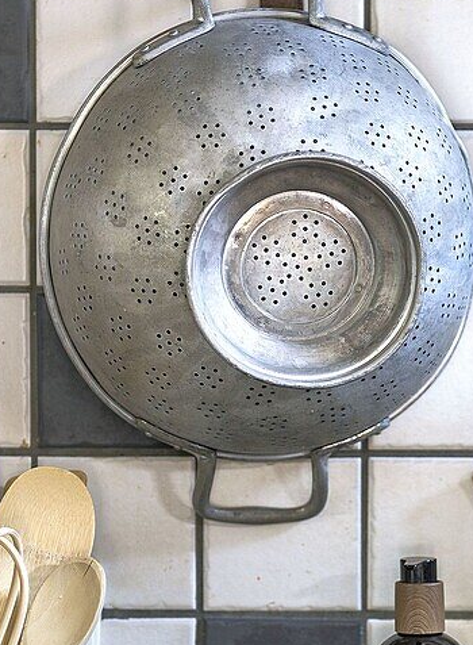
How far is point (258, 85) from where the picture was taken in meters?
0.99

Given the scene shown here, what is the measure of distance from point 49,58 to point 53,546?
38cm

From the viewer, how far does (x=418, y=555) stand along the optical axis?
1.06m

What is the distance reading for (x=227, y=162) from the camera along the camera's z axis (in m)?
0.98

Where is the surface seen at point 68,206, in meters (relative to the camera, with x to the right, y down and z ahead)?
(-0.12, -0.09, 1.03)

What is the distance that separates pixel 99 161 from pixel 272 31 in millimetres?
159

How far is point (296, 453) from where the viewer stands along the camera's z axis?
41.3 inches

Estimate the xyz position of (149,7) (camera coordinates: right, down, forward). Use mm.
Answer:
(-67, -243, 1085)

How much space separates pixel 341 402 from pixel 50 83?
1.11 feet

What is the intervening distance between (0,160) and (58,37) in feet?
0.35

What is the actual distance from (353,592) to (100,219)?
35cm

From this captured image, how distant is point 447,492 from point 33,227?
38 cm

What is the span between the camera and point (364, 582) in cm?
107

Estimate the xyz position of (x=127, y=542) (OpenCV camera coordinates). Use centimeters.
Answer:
(-9, 17, 107)

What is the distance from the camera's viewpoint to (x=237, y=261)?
1010 millimetres

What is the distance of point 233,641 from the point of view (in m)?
1.07

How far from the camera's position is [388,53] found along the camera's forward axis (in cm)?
105

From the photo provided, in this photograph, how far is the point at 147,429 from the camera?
3.44 ft
